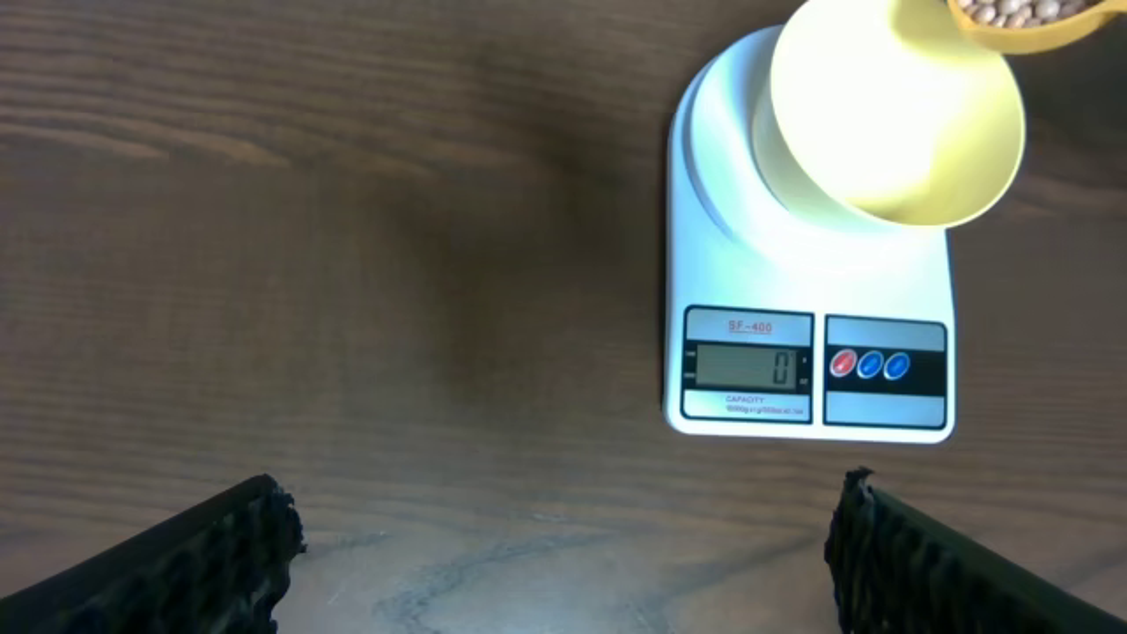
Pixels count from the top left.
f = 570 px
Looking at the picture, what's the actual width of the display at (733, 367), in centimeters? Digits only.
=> 2.1
